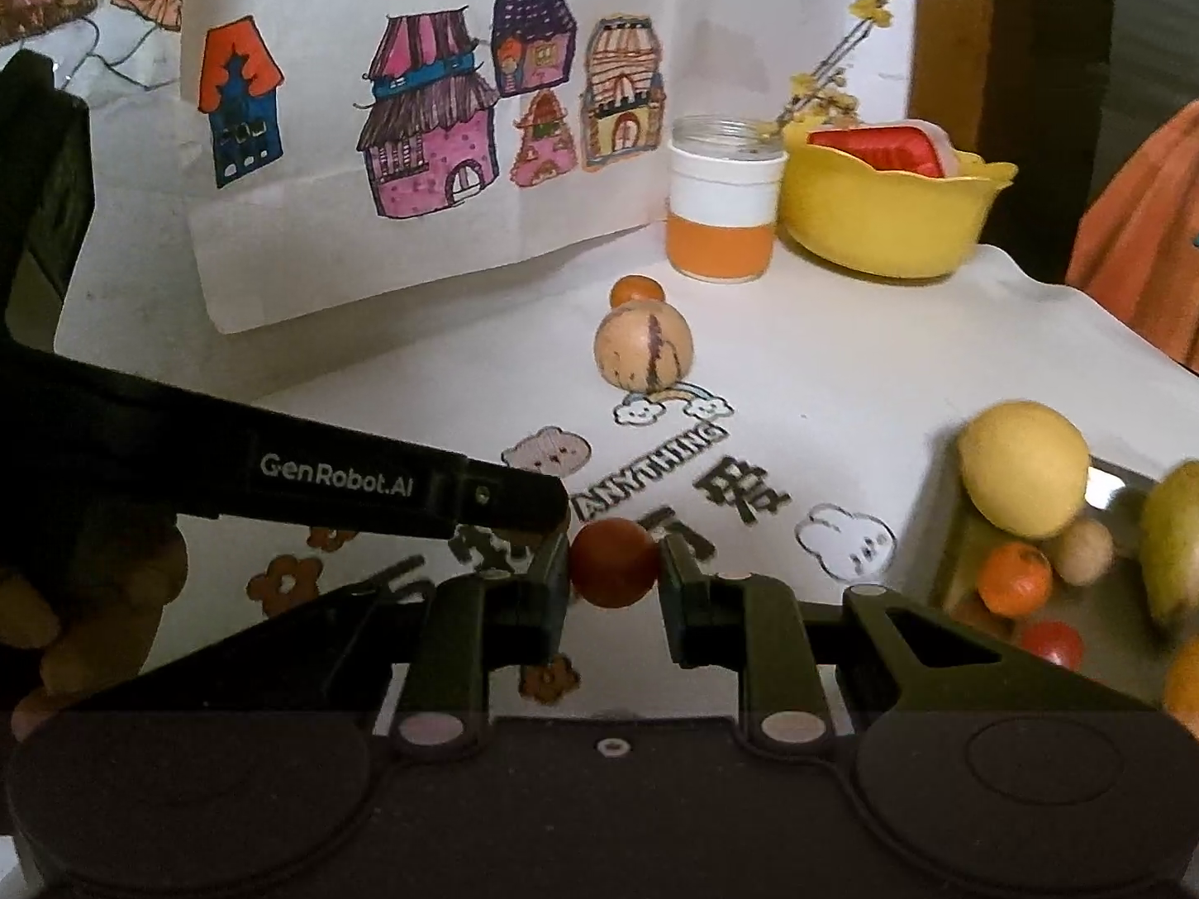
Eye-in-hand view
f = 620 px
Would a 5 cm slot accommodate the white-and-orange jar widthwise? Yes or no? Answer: No
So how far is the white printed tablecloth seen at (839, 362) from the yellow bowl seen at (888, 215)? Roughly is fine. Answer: 13 cm
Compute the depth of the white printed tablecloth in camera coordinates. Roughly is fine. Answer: 34 cm
